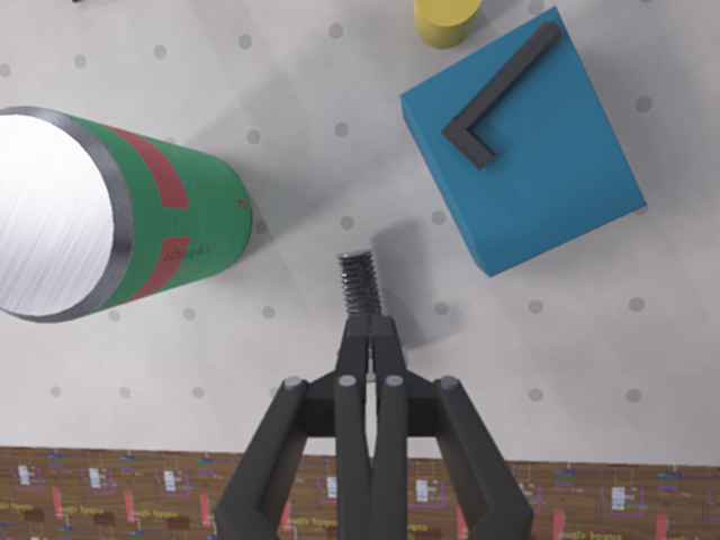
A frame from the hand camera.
[INFO] depth reading for the hex key at (496, 93) (metres): 0.164
[INFO] dist the bolt at (362, 294) to the box at (534, 146) (metres): 0.103
[INFO] the bolt at (362, 294) distance from lens (metres): 0.211
